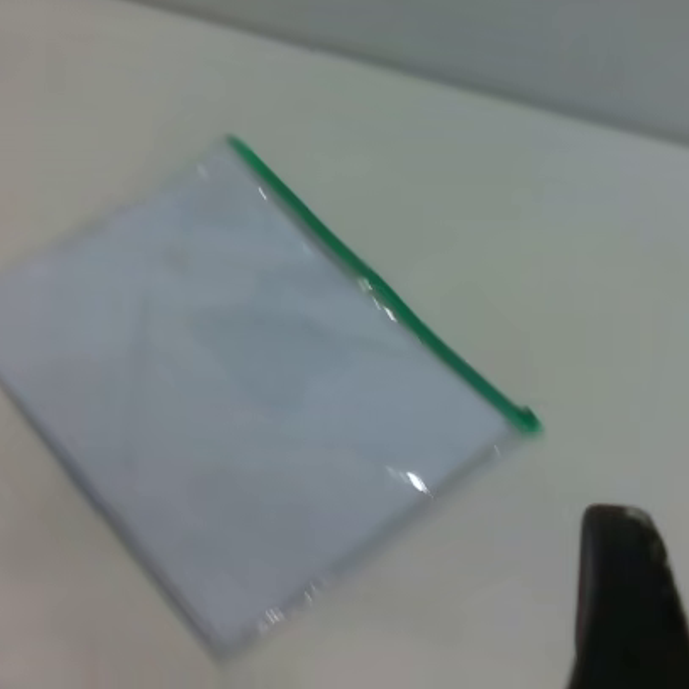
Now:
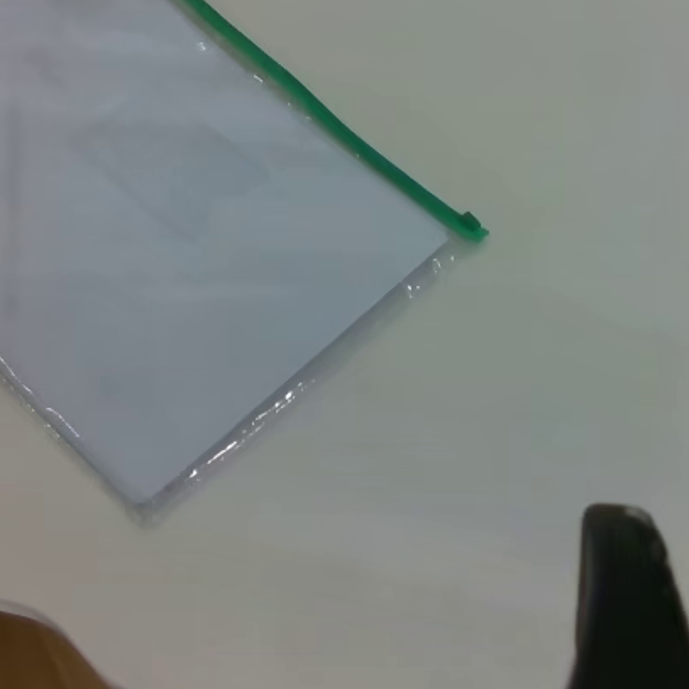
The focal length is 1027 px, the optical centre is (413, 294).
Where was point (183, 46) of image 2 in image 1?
[292, 250]
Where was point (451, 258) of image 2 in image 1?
[507, 445]
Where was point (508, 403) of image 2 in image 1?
[551, 585]
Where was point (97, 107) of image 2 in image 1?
[216, 297]
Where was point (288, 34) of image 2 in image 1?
[380, 245]
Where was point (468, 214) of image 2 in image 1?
[526, 408]
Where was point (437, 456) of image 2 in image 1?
[485, 627]
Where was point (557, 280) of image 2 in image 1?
[601, 476]
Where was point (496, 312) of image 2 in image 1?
[545, 500]
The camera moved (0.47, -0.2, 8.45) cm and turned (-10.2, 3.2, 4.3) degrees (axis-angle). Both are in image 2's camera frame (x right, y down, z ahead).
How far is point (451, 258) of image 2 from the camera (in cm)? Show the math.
Same point in image 1: (507, 445)
Lens distortion: small
Without the rotation = (507, 445) rotated by (10.2, -3.2, -4.3) degrees = (453, 256)
Disparity in x = 453 - 451 = 2 px, too small to triangulate
Depth by eye: about 55.5 cm
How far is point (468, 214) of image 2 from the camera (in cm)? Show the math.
Same point in image 1: (526, 408)
Lens distortion: small
Without the rotation = (526, 408) rotated by (10.2, -3.2, -4.3) degrees = (469, 218)
Disparity in y = 218 - 214 = 4 px, too small to triangulate
Depth by eye: about 56.8 cm
